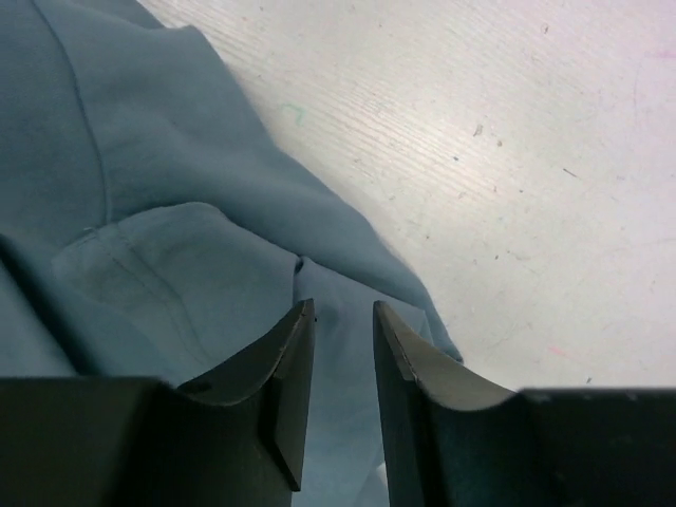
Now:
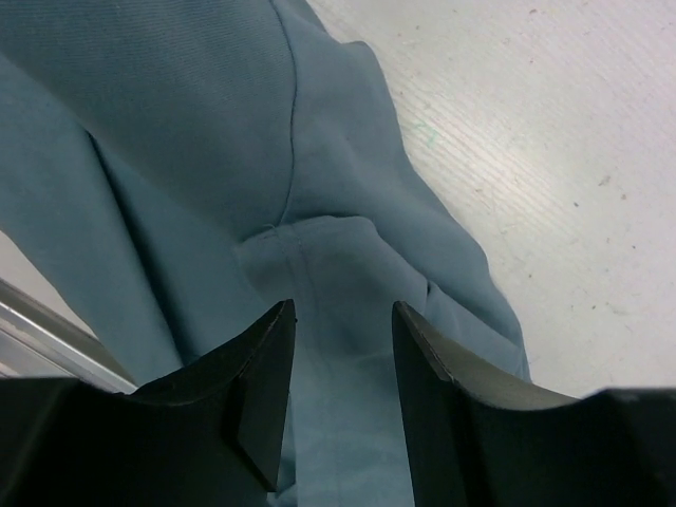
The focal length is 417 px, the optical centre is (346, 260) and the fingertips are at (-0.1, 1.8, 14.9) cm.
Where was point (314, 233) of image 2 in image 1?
[140, 228]
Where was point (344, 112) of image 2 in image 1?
[163, 97]
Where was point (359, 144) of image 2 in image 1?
[193, 128]
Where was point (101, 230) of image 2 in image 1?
out of view
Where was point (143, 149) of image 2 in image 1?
out of view
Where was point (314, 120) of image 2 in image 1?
[118, 109]
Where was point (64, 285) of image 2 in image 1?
out of view
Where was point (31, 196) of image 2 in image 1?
out of view
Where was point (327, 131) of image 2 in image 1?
[142, 119]
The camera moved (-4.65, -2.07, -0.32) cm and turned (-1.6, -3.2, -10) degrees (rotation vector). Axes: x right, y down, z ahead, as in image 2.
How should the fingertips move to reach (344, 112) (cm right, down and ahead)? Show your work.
In image 1: (163, 97)
Lens distortion: small
Without the rotation = (163, 97) rotated by (1.6, 3.2, 10) degrees = (219, 60)
Disparity in x = 219 - 344 = -125 px
Pixels from centre = 219 - 346 = -127 px
Depth = (focal length * move right - pixels from centre * move ahead) / disparity = (417 * (-4.65) - (-127) * (-0.32)) / (-125) = (-1939.05 - 40.64) / (-125) = -1979.69 / (-125) = 15.8 cm
Right of the camera = (x - centre x) * depth / focal length = (344 - 346) * 15.8 / 417 = -0.1 cm
Down from the camera = (y - centre y) * depth / focal length = (112 - 260) * 15.8 / 417 = -5.6 cm
From the fingertips = (right, down, depth) - fingertips = (-0.1, -5.6, 15.8) - (-0.1, 1.8, 14.9) = (0.0, -7.4, 0.9) cm
Between the fingers? no
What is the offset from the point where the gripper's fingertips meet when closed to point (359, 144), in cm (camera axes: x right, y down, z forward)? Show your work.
In image 1: (193, 128)
Lens distortion: small
Without the rotation = (193, 128) rotated by (1.6, 3.2, 10) degrees = (243, 95)
Disparity in x = 243 - 359 = -116 px
Pixels from centre = 243 - 346 = -103 px
Depth = (focal length * move right - pixels from centre * move ahead) / disparity = (417 * (-4.65) - (-103) * (-0.32)) / (-116) = (-1939.05 - 32.96) / (-116) = -1972.01 / (-116) = 17.0 cm
Right of the camera = (x - centre x) * depth / focal length = (359 - 346) * 17.0 / 417 = 0.5 cm
Down from the camera = (y - centre y) * depth / focal length = (144 - 260) * 17.0 / 417 = -4.7 cm
From the fingertips = (right, down, depth) - fingertips = (0.5, -4.7, 17.0) - (-0.1, 1.8, 14.9) = (0.6, -6.5, 2.1) cm
Between the fingers? no
